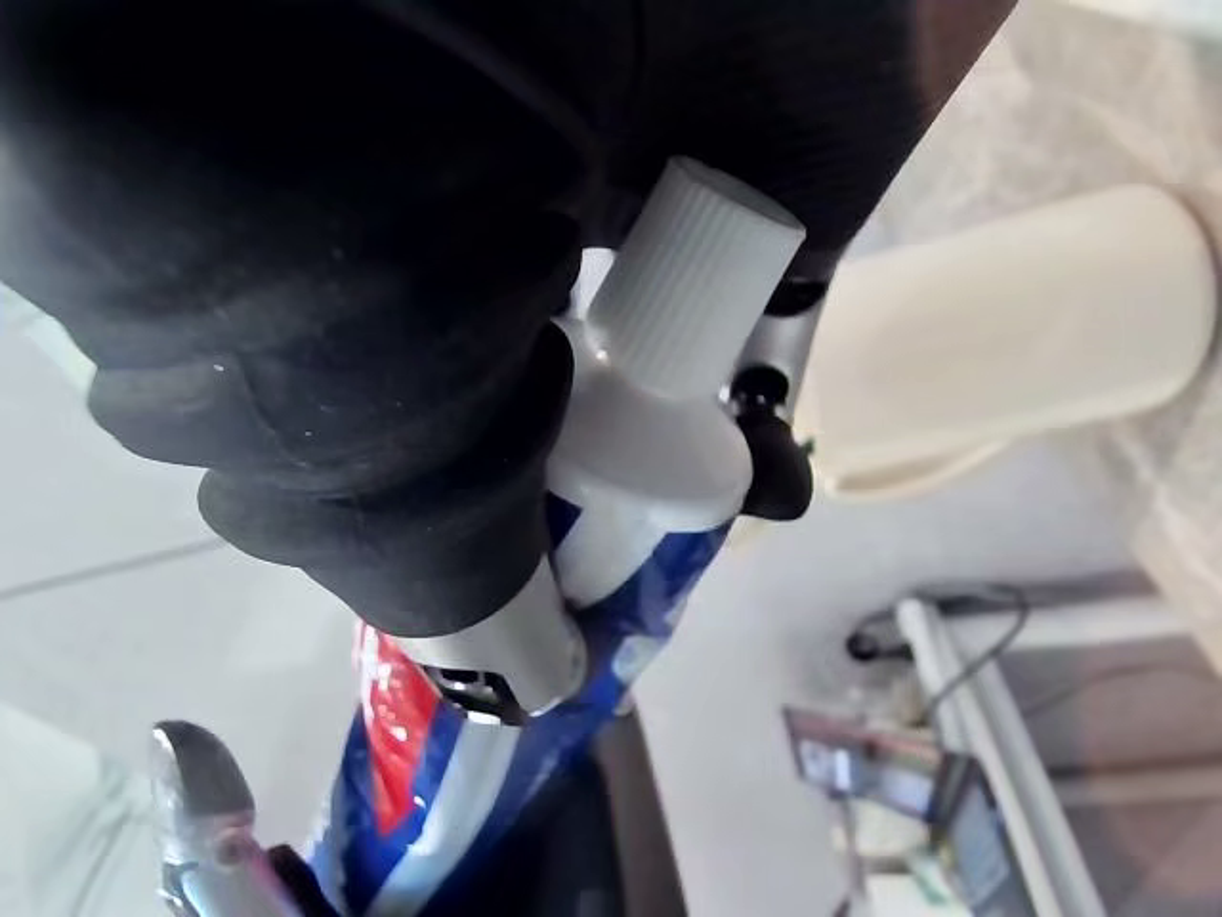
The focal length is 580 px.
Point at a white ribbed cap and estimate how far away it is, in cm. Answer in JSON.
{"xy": [711, 247], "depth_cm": 7.8}
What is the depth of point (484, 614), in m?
0.08
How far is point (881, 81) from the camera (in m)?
0.07
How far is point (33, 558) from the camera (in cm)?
91.5
